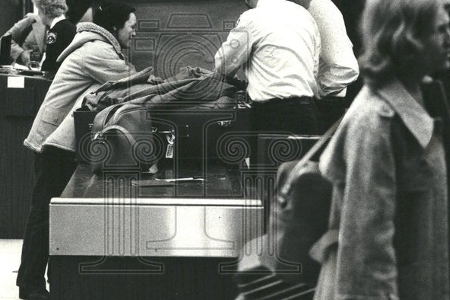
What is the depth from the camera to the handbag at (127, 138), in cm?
405.5
